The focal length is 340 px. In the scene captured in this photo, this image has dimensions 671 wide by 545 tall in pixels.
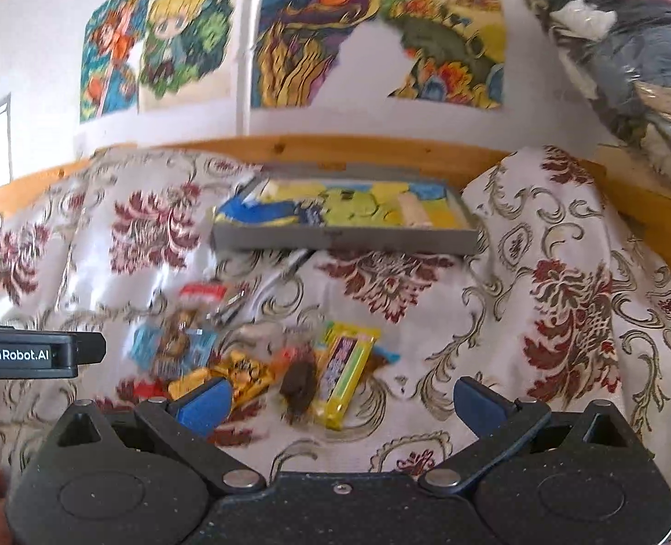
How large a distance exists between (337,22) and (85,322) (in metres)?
0.702

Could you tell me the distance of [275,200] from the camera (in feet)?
1.978

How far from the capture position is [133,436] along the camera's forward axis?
0.232ft

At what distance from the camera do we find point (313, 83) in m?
0.645

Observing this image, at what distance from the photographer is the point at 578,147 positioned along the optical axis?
0.598 metres

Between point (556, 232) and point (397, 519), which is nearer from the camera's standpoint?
point (397, 519)

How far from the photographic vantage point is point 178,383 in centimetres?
27.7

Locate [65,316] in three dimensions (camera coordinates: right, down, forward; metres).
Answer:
(-0.298, 0.042, 0.290)

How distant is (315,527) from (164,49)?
0.933m

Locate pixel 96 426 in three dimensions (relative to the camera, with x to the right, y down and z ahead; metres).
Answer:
(-0.058, 0.036, 0.062)

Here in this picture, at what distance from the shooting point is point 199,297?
0.350 m

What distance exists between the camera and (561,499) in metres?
0.040

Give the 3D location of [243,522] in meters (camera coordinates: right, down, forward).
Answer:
(-0.015, 0.039, 0.042)

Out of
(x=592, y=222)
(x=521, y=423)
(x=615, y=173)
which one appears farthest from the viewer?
(x=615, y=173)

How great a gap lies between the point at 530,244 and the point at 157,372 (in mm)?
422

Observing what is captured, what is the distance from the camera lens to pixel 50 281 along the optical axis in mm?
346

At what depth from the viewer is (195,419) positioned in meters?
0.094

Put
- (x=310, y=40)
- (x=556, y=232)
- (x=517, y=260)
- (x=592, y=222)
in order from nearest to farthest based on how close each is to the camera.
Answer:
(x=592, y=222) → (x=556, y=232) → (x=517, y=260) → (x=310, y=40)

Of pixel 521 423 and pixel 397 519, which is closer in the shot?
pixel 397 519

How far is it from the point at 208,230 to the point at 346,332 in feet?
0.924

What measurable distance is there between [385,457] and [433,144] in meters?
0.556

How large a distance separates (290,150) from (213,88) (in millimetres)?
264
